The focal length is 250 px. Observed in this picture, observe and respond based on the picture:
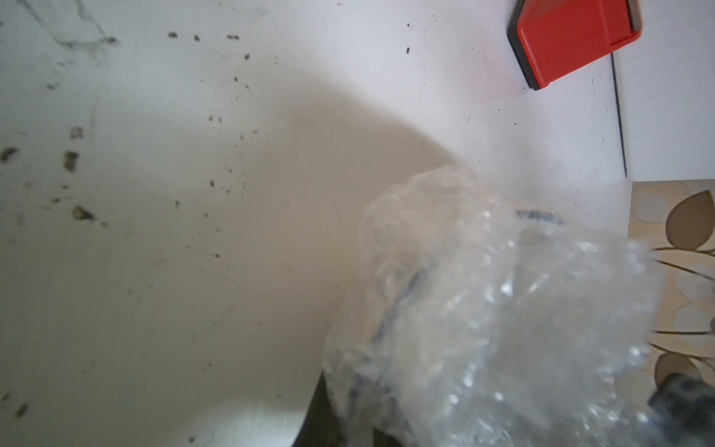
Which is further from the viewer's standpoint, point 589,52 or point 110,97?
point 589,52

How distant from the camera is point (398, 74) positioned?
0.126 m

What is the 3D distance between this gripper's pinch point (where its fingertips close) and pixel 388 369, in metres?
0.026

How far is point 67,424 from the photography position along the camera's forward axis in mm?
68

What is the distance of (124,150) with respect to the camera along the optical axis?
7.1cm

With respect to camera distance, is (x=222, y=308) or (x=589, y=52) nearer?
(x=222, y=308)

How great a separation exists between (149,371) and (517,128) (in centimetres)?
26.1

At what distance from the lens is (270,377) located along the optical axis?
10.0 centimetres

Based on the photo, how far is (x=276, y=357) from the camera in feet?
0.330

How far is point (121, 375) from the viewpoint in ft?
0.242

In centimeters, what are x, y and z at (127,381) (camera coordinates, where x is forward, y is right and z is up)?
(7.5, -6.8, -4.5)

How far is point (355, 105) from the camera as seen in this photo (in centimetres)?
11.2

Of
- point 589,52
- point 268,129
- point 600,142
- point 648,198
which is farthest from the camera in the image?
point 648,198

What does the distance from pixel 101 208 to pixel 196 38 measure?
5.6 cm

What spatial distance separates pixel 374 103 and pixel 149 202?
0.313ft

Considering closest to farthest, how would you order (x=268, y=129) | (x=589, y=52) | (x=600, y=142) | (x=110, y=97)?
(x=110, y=97) → (x=268, y=129) → (x=589, y=52) → (x=600, y=142)

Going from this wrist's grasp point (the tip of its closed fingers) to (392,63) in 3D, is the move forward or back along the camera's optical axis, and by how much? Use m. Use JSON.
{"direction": "forward", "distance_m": 0.028}

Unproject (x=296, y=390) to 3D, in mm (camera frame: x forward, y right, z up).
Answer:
(107, -25, -67)

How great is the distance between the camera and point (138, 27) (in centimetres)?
7.2

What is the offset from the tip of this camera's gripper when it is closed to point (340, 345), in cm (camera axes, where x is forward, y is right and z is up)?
(-1.8, -0.5, 1.5)

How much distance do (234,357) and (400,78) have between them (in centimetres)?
13.7

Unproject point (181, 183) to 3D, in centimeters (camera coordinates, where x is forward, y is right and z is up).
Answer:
(7.9, -5.5, 1.1)

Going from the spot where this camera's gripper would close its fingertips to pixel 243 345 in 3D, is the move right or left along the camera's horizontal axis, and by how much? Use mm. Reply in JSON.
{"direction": "left", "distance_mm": 42}

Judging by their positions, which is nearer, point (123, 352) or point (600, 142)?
point (123, 352)

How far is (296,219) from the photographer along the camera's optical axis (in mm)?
100

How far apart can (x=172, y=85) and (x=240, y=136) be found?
0.022m

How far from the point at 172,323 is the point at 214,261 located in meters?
0.021
